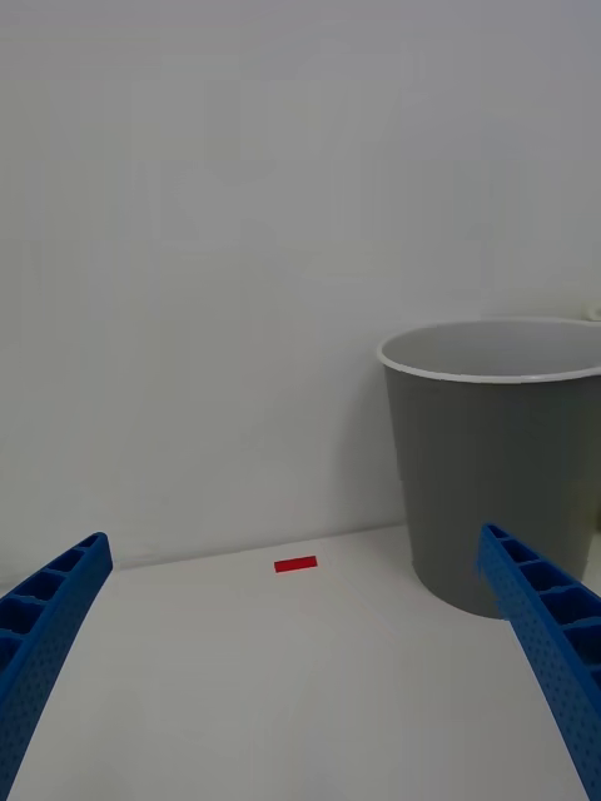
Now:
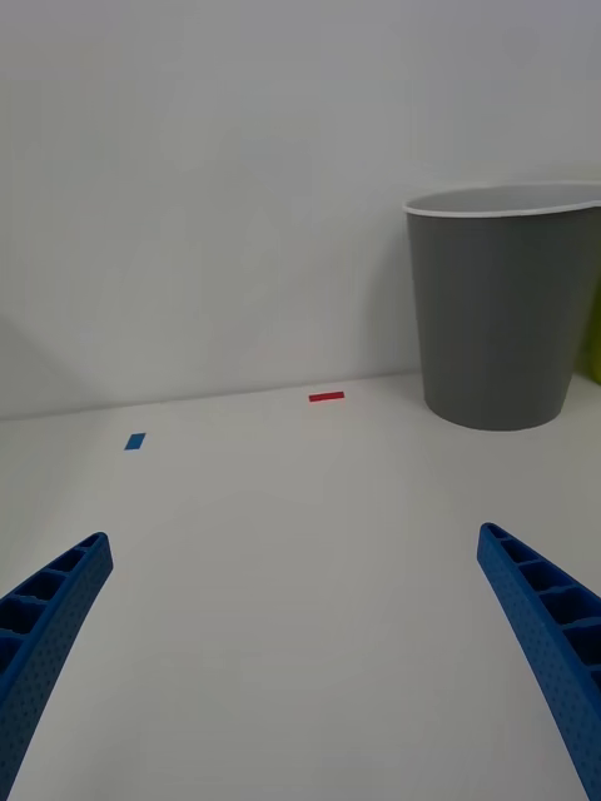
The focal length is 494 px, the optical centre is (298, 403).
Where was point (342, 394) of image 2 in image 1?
[314, 561]
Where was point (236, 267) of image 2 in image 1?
[182, 416]
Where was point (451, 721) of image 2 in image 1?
out of view
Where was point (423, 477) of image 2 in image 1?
[429, 705]
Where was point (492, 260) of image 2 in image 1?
[494, 429]
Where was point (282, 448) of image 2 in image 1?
[242, 653]
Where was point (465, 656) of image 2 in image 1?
out of view
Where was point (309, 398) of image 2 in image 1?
[275, 566]
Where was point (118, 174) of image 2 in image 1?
[38, 318]
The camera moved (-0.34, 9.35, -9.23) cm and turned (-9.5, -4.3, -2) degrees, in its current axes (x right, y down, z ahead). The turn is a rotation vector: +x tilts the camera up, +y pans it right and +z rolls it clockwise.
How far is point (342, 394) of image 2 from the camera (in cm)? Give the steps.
Match in image 1: (314, 561)
Lens distortion: small
With the camera's turn undone = (314, 561) rotated by (9.5, 4.3, 2) degrees = (346, 476)
Parallax in y = 476 - 394 = 82 px
Pixels from centre = 476 - 403 = 73 px
Depth = (focal length * move down - pixels from centre * move ahead) / parallax = (494 * 9.35 - 73 * (-9.23)) / 82 = (4618.9 - (-673.79)) / 82 = 5292.69 / 82 = 64.5 cm
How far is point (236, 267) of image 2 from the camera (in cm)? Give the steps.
Match in image 1: (182, 416)
Lens distortion: small
With the camera's turn undone = (182, 416) rotated by (9.5, 4.3, 2) degrees = (221, 331)
Parallax in y = 331 - 267 = 64 px
Pixels from centre = 331 - 403 = -72 px
Depth = (focal length * move down - pixels from centre * move ahead) / parallax = (494 * 9.35 - (-72) * (-9.23)) / 64 = (4618.9 - 664.56) / 64 = 3954.34 / 64 = 61.8 cm
